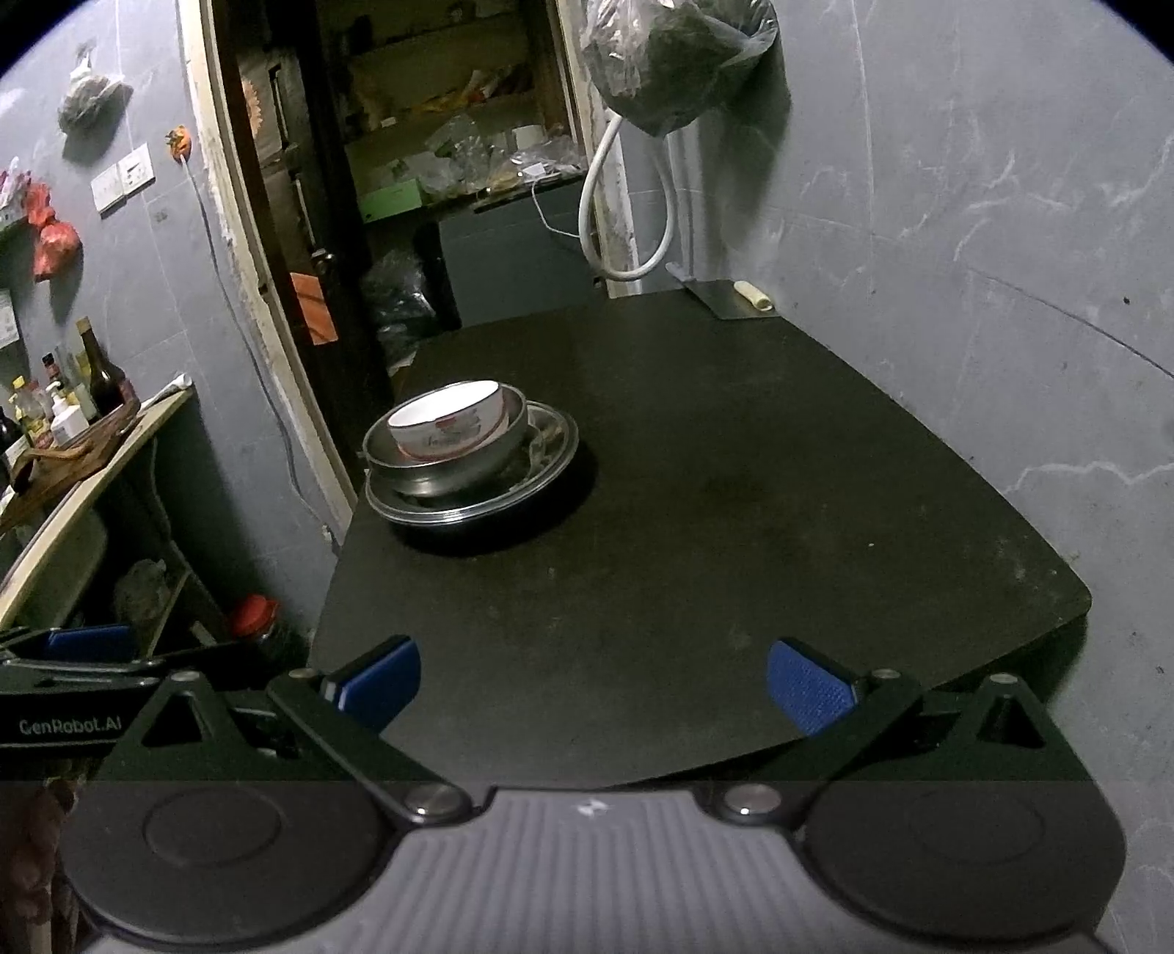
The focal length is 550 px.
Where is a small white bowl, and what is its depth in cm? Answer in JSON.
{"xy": [446, 422], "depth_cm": 35.8}
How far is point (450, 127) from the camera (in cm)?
166.6
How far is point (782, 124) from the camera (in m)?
0.47
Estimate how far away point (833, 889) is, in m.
0.04
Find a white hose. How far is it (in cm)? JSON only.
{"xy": [596, 266], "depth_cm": 87.3}
